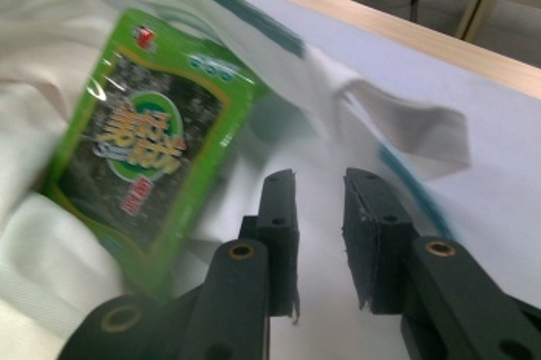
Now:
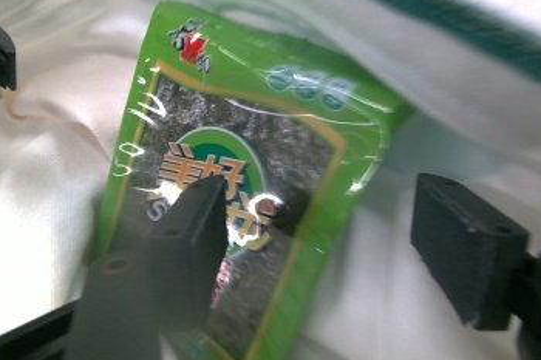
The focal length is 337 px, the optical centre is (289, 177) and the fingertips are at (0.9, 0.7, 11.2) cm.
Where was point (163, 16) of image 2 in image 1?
[129, 17]
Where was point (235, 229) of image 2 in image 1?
[157, 160]
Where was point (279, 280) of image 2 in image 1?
[180, 193]
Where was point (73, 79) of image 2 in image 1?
[46, 56]
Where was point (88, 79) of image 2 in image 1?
[59, 57]
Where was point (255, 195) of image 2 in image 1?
[174, 137]
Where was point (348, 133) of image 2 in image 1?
[233, 98]
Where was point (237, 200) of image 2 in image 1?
[161, 140]
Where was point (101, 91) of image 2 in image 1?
[69, 67]
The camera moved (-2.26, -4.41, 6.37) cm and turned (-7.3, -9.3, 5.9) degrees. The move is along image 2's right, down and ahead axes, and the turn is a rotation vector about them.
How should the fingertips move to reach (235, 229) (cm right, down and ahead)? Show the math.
Match in image 1: (157, 160)
Lens distortion: small
Corrected for the turn = (157, 160) rotated by (7.3, 9.3, -5.9) degrees = (212, 129)
Shift in y = 129 − 229 = -100 px
Pixels from centre = 129 − 177 = -48 px
Depth = (focal length × move down − pixels from centre × move ahead) / shift = (337 × (-4.41) − (-48) × 6.37) / (-100) = (-1486.17 − (-305.76)) / (-100) = -1180.41 / (-100) = 11.8 cm
Right of the camera = (x − centre x) × depth / focal length = (235 − 289) × 11.8 / 337 = -1.9 cm
Down from the camera = (y − centre y) × depth / focal length = (229 − 177) × 11.8 / 337 = 1.8 cm
Offset = (right, down, depth) − fingertips = (-1.9, 1.8, 11.8) − (0.9, 0.7, 11.2) = (-2.8, 1.1, 0.6) cm
Would the fingertips close on that exact spot? maybe
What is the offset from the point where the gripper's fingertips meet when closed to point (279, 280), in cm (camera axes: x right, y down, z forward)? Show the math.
Match in image 1: (180, 193)
Lens distortion: small
Corrected for the turn = (180, 193) rotated by (7.3, 9.3, -5.9) degrees = (238, 158)
Shift in y = 158 − 280 = -122 px
Pixels from centre = 158 − 177 = -19 px
Depth = (focal length × move down − pixels from centre × move ahead) / shift = (337 × (-4.41) − (-19) × 6.37) / (-122) = (-1486.17 − (-121.03)) / (-122) = -1365.14 / (-122) = 11.2 cm
Right of the camera = (x − centre x) × depth / focal length = (279 − 289) × 11.2 / 337 = -0.3 cm
Down from the camera = (y − centre y) × depth / focal length = (280 − 177) × 11.2 / 337 = 3.4 cm
Offset = (right, down, depth) − fingertips = (-0.3, 3.4, 11.2) − (0.9, 0.7, 11.2) = (-1.2, 2.7, 0.0) cm
Would the fingertips close on that exact spot? no
